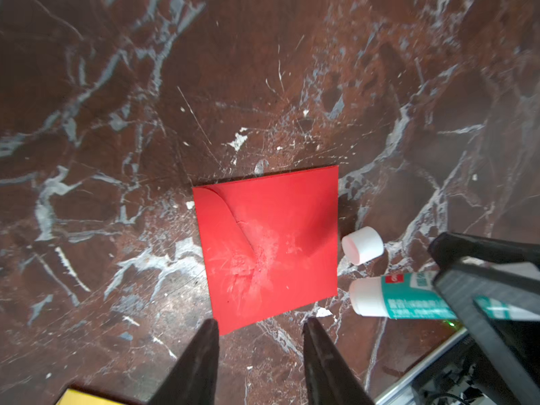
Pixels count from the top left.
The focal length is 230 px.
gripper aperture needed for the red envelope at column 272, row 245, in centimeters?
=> 11.0 centimeters
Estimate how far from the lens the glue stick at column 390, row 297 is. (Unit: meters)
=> 0.130 meters
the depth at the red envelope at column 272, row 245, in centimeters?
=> 17.3 centimeters
